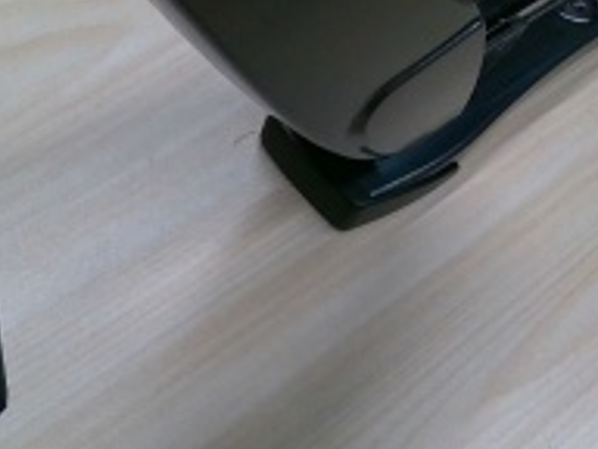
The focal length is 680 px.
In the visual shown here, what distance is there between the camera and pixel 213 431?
0.580ft

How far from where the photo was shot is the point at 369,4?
10.9 centimetres

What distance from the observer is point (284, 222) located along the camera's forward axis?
0.694ft

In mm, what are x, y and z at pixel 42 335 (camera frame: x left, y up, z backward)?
(70, -30, -180)

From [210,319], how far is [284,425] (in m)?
0.037

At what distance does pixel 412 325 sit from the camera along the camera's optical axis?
203 mm

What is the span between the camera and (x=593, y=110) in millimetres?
261

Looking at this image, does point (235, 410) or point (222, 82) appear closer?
point (235, 410)

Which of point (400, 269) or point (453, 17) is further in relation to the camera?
point (400, 269)

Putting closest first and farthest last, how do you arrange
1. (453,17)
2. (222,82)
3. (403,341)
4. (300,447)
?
(453,17)
(300,447)
(403,341)
(222,82)

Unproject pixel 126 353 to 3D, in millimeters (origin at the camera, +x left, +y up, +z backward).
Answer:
(47, -36, -182)

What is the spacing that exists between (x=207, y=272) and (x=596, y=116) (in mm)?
161

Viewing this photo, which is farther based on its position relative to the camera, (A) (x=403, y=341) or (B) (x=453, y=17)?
(A) (x=403, y=341)

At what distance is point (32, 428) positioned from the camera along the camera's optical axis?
0.551 ft

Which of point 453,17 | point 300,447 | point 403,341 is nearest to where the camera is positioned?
point 453,17

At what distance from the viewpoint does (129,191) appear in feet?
0.676

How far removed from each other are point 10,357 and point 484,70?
173 mm

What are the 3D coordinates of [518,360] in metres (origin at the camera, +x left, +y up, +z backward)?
(-0.067, -0.042, -0.205)

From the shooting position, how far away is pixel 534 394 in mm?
200

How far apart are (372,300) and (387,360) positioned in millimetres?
19

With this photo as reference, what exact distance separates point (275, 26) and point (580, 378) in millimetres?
160

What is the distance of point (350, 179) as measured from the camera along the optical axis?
209 millimetres

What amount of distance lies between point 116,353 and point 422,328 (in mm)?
90
